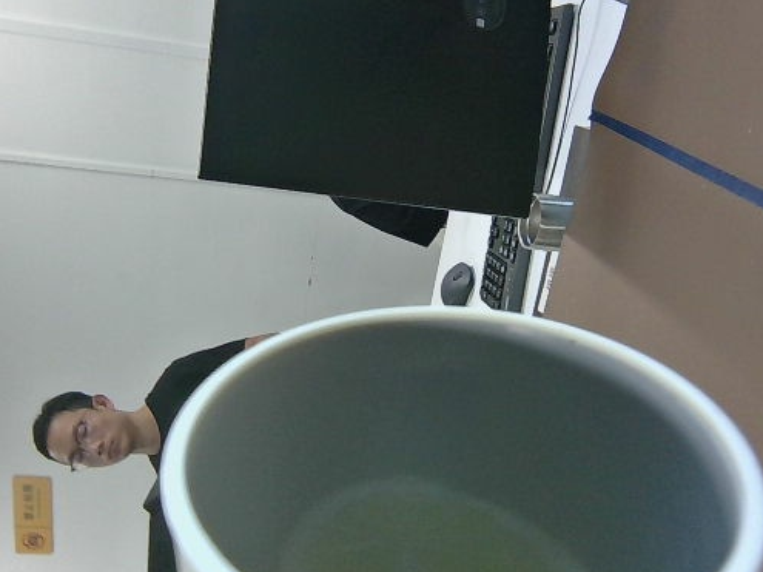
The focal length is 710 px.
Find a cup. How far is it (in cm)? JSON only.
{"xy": [452, 472], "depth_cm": 14.9}
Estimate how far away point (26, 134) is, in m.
2.456
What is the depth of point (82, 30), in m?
2.384
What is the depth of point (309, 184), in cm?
64.1
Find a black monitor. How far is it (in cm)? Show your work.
Location: (379, 67)
Edge pixels: (212, 31), (545, 63)
Size in the image = sqrt((545 - 212)^2 + (63 - 31)^2) = 335 px
Physical size: about 31.5 cm
Distance = focal length * physical size / size in the image = 710 * 31.5 / 335 = 66.8 cm
